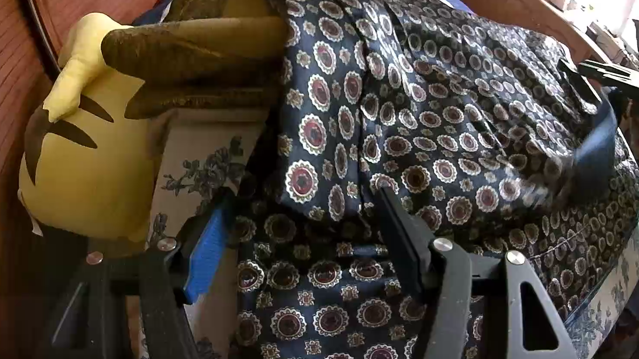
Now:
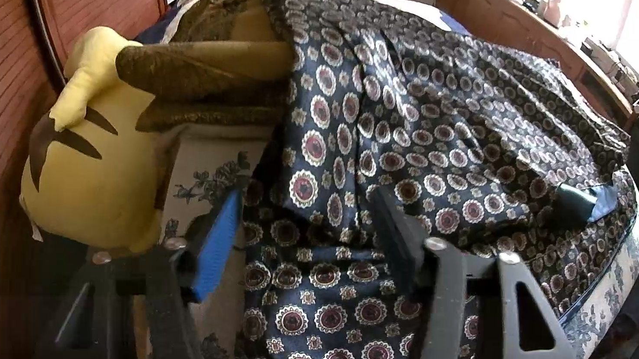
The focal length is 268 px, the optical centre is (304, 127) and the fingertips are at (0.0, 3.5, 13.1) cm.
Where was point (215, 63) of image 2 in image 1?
[204, 43]
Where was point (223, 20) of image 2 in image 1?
out of view
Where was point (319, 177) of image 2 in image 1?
[319, 167]
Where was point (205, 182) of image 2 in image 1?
[196, 171]
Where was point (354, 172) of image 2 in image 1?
[357, 159]
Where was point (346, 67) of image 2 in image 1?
[347, 42]
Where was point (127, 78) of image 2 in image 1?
[114, 63]
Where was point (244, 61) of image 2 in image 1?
[235, 39]
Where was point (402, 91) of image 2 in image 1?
[408, 69]
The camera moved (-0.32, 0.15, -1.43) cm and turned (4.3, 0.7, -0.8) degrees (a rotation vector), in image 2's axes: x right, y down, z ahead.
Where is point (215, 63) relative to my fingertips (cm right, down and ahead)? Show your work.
In image 1: (204, 43)
Lens distortion: too large to triangulate
Depth by eye ≈ 15.0 cm
Right of the camera ≈ -5.3 cm
Down from the camera ≈ -3.8 cm
Offset = (right, down, depth) - fingertips = (-5.3, -3.8, 15.0) - (0.0, 3.5, 13.1) = (-5.3, -7.3, 1.9) cm
If I closed now, would that point be between the fingertips? no
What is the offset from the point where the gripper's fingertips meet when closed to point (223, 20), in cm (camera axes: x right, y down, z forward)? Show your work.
In image 1: out of view, so can't triangulate
Depth by eye ≈ 21.9 cm
Right of the camera ≈ -7.3 cm
Down from the camera ≈ -9.6 cm
Offset = (right, down, depth) - fingertips = (-7.3, -9.6, 21.9) - (0.0, 3.5, 13.1) = (-7.3, -13.1, 8.8) cm
If I closed now, would that point be between the fingertips? no
